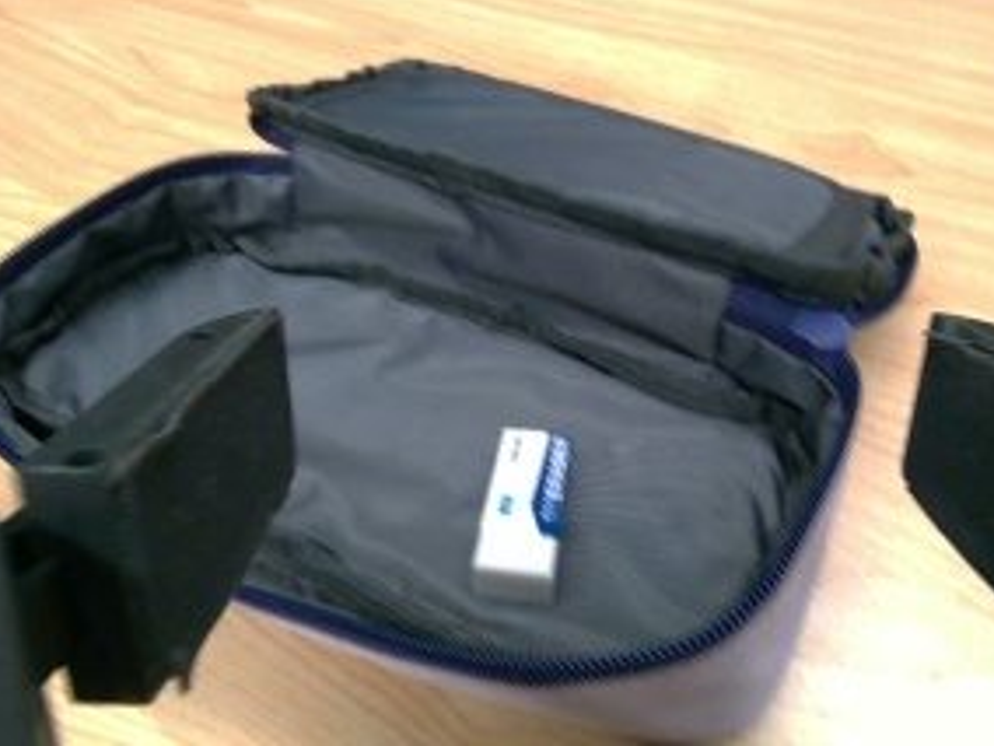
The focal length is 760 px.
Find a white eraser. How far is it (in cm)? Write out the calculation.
Position in the image: (516, 558)
Edge pixels: (511, 596), (531, 433)
Apparent size = sqrt((531 - 511)**2 + (596 - 433)**2) = 164 px
Physical size ~ 4.1 cm
Distance = focal length * physical size / apparent size = 760 * 4.1 / 164 = 19.0 cm
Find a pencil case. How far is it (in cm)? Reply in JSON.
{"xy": [540, 264], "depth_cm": 21.8}
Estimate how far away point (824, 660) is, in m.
0.170
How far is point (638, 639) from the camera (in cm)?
17.5
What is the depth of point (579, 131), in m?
0.253
